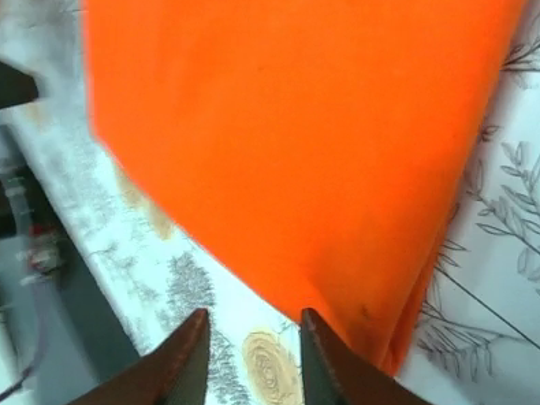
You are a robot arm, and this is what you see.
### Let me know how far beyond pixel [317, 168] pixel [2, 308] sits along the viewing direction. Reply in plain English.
From the camera, pixel [2, 308] is more distant than pixel [317, 168] by 0.713 meters.

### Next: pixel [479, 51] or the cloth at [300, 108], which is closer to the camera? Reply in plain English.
Between pixel [479, 51] and the cloth at [300, 108], the one more in the foreground is pixel [479, 51].

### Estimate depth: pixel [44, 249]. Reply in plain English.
In this image, the depth of pixel [44, 249] is roughly 0.480 meters.

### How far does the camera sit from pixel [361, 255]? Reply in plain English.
The camera is separated from pixel [361, 255] by 0.152 meters.

